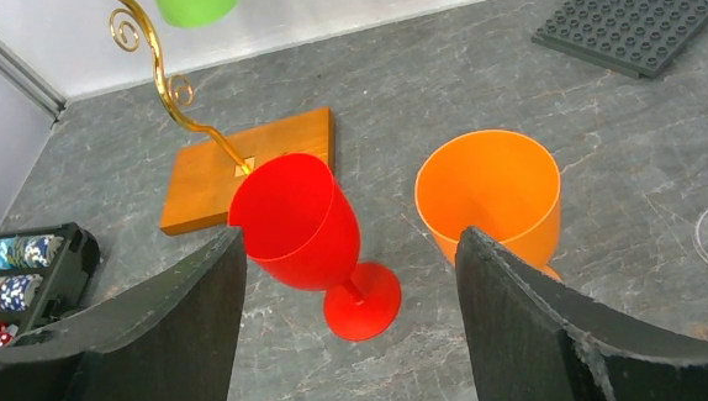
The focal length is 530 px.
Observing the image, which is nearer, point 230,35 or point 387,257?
point 387,257

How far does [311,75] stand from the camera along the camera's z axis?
0.703 m

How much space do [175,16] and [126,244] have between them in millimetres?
299

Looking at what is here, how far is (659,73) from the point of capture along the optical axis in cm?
50.0

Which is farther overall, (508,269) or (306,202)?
(306,202)

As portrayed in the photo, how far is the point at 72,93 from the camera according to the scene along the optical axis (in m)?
0.942

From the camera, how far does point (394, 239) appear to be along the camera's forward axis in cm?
51.3

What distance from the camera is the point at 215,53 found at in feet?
2.657

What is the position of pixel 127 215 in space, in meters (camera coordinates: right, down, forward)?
(-0.288, 0.018, 0.680)

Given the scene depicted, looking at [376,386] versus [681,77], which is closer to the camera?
[376,386]

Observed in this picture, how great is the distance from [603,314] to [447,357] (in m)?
0.364

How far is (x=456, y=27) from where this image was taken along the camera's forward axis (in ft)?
2.141

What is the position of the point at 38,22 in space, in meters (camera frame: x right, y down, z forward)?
(-0.491, -0.277, 0.815)

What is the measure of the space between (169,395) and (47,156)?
0.881 meters

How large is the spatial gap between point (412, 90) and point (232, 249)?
0.517 meters

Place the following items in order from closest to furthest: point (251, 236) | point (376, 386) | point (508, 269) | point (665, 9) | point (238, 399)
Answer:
1. point (508, 269)
2. point (251, 236)
3. point (376, 386)
4. point (238, 399)
5. point (665, 9)

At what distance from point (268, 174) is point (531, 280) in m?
0.307

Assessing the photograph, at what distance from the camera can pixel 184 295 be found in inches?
3.77

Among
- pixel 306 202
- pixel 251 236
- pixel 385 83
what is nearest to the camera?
pixel 251 236

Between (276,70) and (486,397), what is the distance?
2.221ft

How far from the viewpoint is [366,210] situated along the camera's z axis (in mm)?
545

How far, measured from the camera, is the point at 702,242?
41.0 cm

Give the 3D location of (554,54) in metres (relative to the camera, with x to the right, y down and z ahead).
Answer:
(0.217, -0.158, 0.569)
